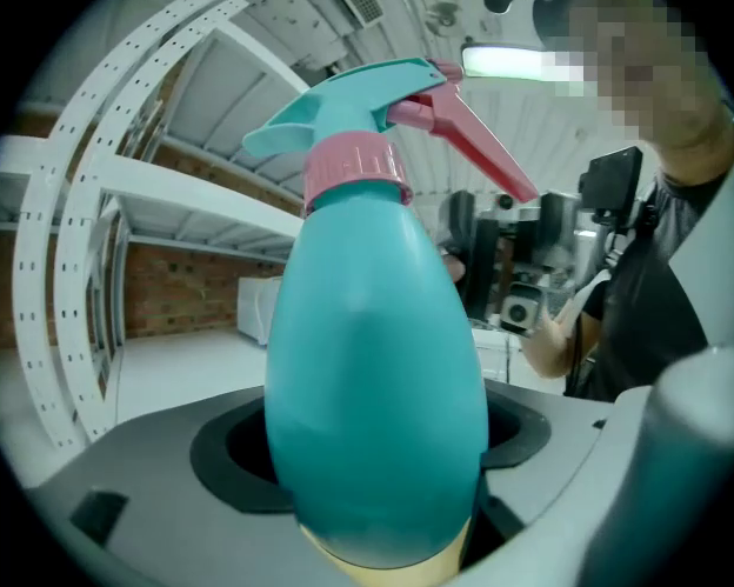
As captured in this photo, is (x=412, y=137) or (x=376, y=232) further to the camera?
(x=412, y=137)

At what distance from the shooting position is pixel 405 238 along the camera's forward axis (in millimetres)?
65

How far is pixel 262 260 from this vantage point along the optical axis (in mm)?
1021

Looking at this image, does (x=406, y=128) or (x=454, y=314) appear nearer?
(x=454, y=314)

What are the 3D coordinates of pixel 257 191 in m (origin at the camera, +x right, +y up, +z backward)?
(-0.670, 0.618, -0.899)

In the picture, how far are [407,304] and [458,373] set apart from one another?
2.9cm

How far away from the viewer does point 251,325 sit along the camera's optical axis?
2.190ft

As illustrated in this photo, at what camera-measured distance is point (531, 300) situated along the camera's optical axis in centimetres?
12.9

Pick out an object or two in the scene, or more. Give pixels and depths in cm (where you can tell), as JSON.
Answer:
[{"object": "pink trigger", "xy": [468, 139]}, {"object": "pink collar", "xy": [354, 166]}, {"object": "teal spray bottle", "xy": [374, 380], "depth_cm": 4.8}]

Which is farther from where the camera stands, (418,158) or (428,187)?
(428,187)

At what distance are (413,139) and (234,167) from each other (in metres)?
1.737

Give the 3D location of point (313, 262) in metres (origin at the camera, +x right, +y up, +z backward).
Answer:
(-0.020, 0.011, -0.065)

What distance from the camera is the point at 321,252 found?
65mm

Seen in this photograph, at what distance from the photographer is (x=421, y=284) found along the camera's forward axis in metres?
0.059

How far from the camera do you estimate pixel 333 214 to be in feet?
0.230

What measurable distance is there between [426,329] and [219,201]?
1.324 feet

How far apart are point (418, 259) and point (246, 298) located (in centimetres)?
83.1

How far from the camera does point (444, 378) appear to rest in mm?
50
